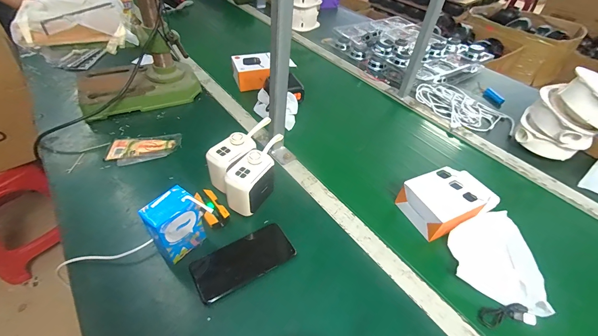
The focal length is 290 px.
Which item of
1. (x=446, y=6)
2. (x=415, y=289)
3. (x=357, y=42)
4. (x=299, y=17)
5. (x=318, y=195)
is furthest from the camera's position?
(x=446, y=6)

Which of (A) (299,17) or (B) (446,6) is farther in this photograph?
(B) (446,6)

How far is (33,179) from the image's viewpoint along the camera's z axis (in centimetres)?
115.8

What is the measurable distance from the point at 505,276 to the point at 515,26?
1.770 metres

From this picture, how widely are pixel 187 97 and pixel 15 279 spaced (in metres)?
1.196

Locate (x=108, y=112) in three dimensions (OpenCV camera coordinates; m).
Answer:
(-0.461, -0.135, 0.694)

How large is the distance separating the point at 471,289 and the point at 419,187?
185mm

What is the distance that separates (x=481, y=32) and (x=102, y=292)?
2.056 m

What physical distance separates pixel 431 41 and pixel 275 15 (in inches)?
32.52

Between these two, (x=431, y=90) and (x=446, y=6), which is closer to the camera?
(x=431, y=90)

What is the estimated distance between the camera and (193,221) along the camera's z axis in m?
0.441

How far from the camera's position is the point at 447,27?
5.026 ft

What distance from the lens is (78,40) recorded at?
627 mm

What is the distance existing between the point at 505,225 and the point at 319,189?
13.97 inches

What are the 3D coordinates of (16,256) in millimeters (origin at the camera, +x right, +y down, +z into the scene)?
(-1162, 362, 1181)

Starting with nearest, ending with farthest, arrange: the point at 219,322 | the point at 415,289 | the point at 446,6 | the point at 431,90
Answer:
the point at 219,322, the point at 415,289, the point at 431,90, the point at 446,6

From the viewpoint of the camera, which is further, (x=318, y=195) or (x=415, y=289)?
(x=318, y=195)

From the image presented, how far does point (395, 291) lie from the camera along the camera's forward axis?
0.445m

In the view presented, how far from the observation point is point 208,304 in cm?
40.9

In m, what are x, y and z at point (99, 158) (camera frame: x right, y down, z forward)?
(-0.429, -0.021, 0.619)

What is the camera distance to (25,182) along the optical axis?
3.687 ft

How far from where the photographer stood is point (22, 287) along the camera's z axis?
121.3 cm

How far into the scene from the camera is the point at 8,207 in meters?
1.398
